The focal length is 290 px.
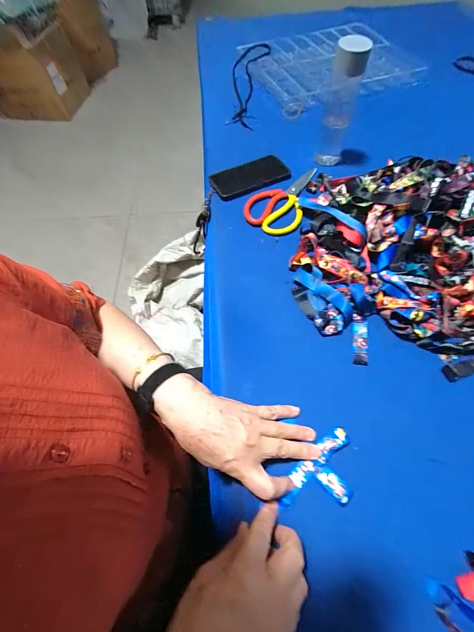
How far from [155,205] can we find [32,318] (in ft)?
5.521

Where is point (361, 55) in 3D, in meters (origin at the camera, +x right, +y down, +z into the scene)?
(0.211, -0.442, 0.489)

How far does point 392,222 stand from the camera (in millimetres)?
481

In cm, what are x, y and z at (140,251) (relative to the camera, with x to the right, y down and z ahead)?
(-54.5, -36.5, 162.3)

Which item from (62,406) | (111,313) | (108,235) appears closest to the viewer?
(62,406)

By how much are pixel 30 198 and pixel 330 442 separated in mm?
2153

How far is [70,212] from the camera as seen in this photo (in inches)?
71.60

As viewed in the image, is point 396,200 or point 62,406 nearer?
point 62,406

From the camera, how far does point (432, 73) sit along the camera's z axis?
847 mm

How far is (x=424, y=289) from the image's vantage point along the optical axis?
47.0 centimetres

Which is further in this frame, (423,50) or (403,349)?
(423,50)

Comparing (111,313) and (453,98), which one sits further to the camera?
(453,98)

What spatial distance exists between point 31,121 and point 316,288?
2544 mm

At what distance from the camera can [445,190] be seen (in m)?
0.489

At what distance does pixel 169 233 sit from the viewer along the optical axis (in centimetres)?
166.3

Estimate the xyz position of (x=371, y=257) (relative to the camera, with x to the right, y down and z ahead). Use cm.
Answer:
(23.7, -10.4, 50.9)

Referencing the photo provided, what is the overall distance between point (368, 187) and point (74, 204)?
1.917 meters

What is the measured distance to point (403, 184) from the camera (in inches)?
19.13

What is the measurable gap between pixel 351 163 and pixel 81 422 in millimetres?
725

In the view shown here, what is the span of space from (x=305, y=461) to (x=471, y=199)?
497 mm

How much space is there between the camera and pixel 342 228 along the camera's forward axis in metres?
0.511

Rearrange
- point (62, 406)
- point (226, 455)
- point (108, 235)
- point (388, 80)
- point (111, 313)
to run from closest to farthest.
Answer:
point (62, 406)
point (226, 455)
point (111, 313)
point (388, 80)
point (108, 235)

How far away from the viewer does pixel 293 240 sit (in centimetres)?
53.0
